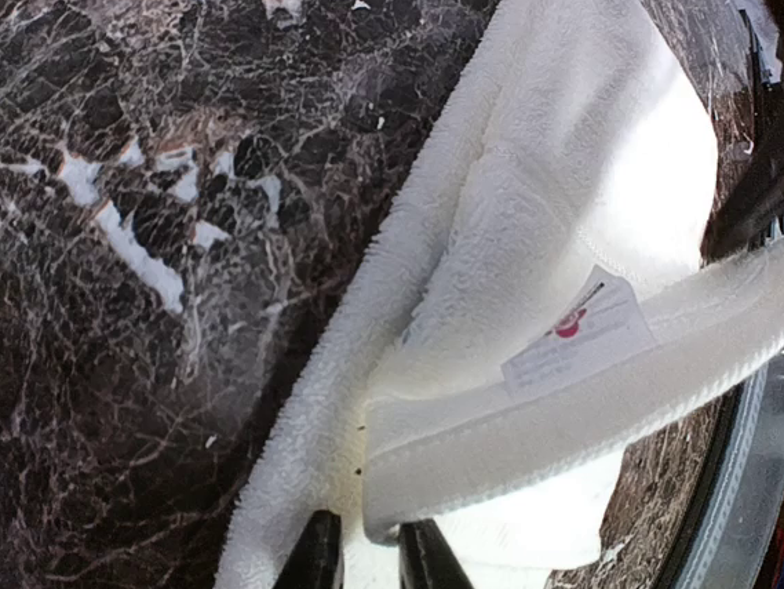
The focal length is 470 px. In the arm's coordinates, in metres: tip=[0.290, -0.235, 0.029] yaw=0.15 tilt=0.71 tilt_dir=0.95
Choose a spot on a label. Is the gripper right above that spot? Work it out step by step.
Label: at (602, 330)
Where the gripper would land: (338, 503)
Error right in the picture: about 0.032 m
Error up in the picture: about 0.042 m
Picture right, in the arm's axes = (cos(yaw), sin(yaw)) = (cos(0.15), sin(0.15)) = (0.989, 0.149)
Picture up, in the arm's axes = (-sin(yaw), cos(yaw)) = (-0.149, 0.989)
Move = error right * picture right + error up * picture up = 0.032 * (0.989, 0.149) + 0.042 * (-0.149, 0.989) = (0.025, 0.046) m
Target = tip + move = (0.290, -0.235) + (0.025, 0.046) = (0.315, -0.189) m
Length of the move = sqrt(0.025^2 + 0.046^2) = 0.052 m
Lined up (within 0.02 m)? 0.052 >= 0.02, so no
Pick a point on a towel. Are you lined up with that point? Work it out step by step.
Towel: at (560, 181)
Where the gripper would land: (338, 503)
Error right in the picture: about 0.069 m
Error up in the picture: about 0.085 m
Picture right, in the arm's axes = (cos(yaw), sin(yaw)) = (cos(0.15), sin(0.15)) = (0.989, 0.149)
Picture up, in the arm's axes = (-sin(yaw), cos(yaw)) = (-0.149, 0.989)
Move = error right * picture right + error up * picture up = 0.069 * (0.989, 0.149) + 0.085 * (-0.149, 0.989) = (0.056, 0.094) m
Target = tip + move = (0.290, -0.235) + (0.056, 0.094) = (0.346, -0.141) m
Length of the move = sqrt(0.056^2 + 0.094^2) = 0.109 m
Lined up (within 0.02 m)? 0.109 >= 0.02, so no
